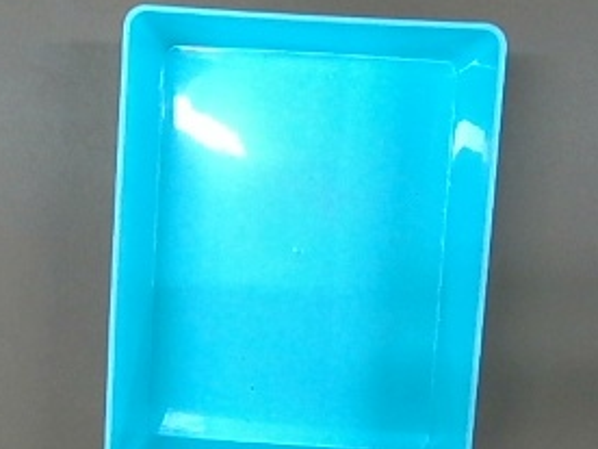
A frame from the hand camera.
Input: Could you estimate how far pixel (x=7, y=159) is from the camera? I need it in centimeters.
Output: about 63.0 centimeters
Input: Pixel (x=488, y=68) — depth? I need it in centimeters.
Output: about 55.2 centimeters
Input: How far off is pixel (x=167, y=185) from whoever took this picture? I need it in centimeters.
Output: about 63.2 centimeters
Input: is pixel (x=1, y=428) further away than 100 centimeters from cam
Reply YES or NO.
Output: NO
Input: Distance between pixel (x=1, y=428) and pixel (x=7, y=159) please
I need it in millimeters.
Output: about 209 millimeters
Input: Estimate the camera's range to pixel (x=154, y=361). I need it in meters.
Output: about 0.640 meters
